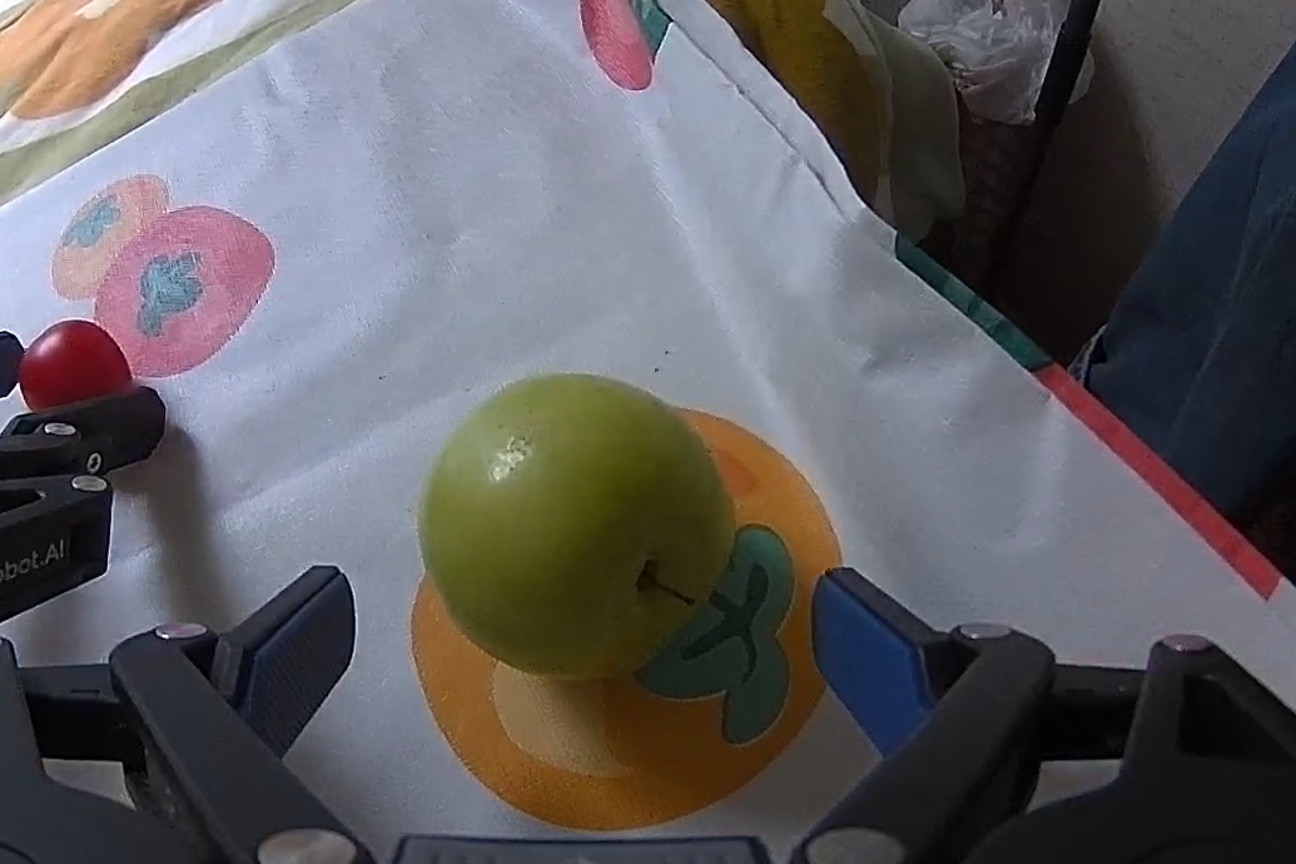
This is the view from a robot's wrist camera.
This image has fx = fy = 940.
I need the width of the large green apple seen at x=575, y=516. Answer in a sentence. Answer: To grasp the large green apple seen at x=575, y=516, the gripper must open about 45 mm.
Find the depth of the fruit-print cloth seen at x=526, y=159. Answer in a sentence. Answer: The fruit-print cloth seen at x=526, y=159 sits 254 mm from the camera.
